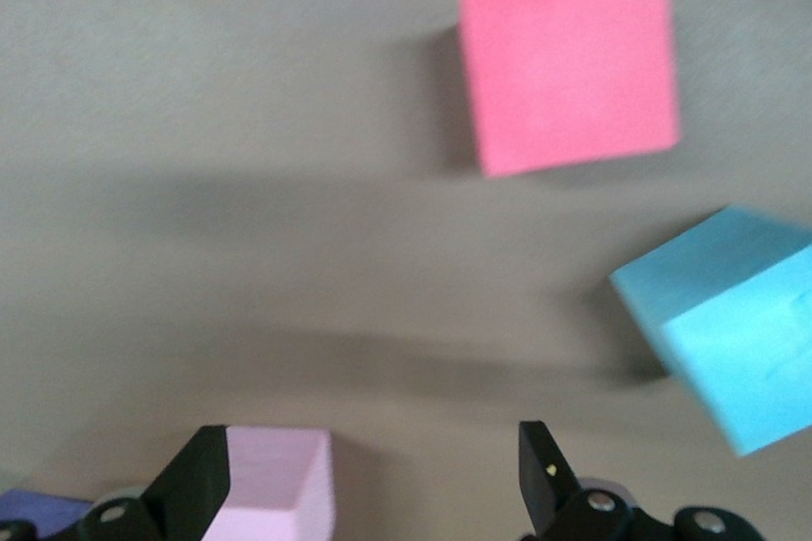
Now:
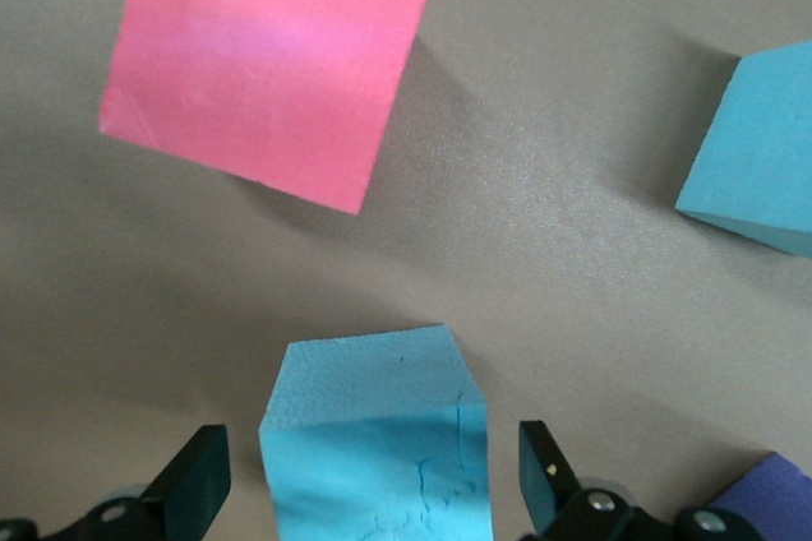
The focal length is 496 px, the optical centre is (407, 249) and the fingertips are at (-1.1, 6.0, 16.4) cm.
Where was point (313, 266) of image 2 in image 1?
[600, 209]
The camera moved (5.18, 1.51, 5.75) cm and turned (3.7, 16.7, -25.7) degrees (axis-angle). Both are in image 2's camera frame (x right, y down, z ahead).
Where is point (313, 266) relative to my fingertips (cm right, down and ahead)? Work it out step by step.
Match in image 1: (600, 209)
Lens distortion: small
Without the rotation = (600, 209) rotated by (-3.7, -16.7, 25.7) degrees = (443, 293)
Disparity in x = 443 - 313 = 130 px
Pixels from centre = 443 - 407 = 36 px
Depth = (focal length * move right - pixels from centre * move ahead) / disparity = (496 * 5.18 - 36 * 5.75) / 130 = (2569.28 - 207) / 130 = 2362.28 / 130 = 18.2 cm
Right of the camera = (x - centre x) * depth / focal length = (313 - 407) * 18.2 / 496 = -3.4 cm
Down from the camera = (y - centre y) * depth / focal length = (266 - 249) * 18.2 / 496 = 0.6 cm
From the fingertips = (right, down, depth) - fingertips = (-3.4, 0.6, 18.2) - (-1.1, 6.0, 16.4) = (-2.3, -5.4, 1.8) cm
Between the fingers? no
